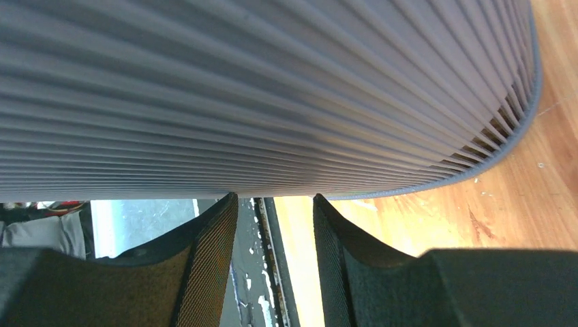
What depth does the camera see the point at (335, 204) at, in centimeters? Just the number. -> 30.7
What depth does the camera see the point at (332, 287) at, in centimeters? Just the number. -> 7.8
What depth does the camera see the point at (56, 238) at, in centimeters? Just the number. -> 93.7
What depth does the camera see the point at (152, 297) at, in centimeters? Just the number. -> 5.5
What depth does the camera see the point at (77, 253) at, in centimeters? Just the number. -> 89.6
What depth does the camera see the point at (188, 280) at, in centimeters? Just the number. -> 7.2
